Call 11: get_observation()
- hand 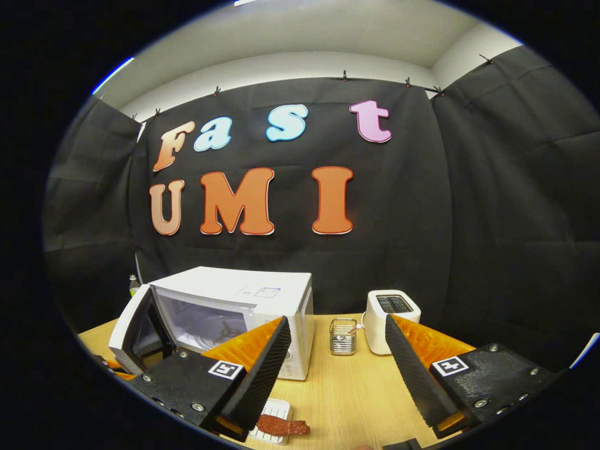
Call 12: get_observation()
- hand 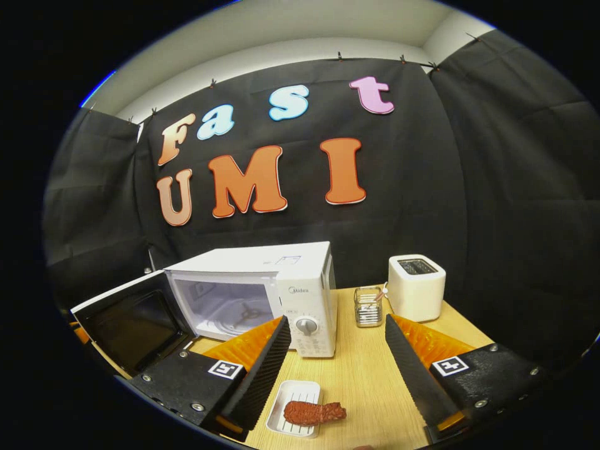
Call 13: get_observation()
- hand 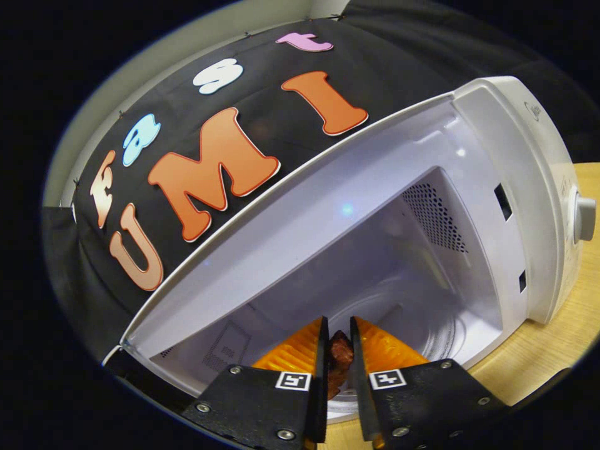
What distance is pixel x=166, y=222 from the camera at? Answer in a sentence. It's about 48.6 cm away.
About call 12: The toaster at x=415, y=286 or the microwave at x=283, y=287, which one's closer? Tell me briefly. The microwave.
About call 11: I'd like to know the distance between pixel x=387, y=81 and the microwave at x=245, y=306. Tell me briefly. roughly 125.7 cm
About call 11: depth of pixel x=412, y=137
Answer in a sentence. It's about 71.1 cm away.
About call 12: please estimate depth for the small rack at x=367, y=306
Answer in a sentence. Its depth is about 45.1 cm.
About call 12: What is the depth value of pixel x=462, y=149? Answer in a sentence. It's 58.8 cm away.
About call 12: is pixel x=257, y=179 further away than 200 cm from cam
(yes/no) no
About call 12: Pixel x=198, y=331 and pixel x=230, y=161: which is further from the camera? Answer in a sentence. Pixel x=230, y=161 is more distant.
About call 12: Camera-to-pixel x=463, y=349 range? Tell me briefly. Close to 6.2 cm.
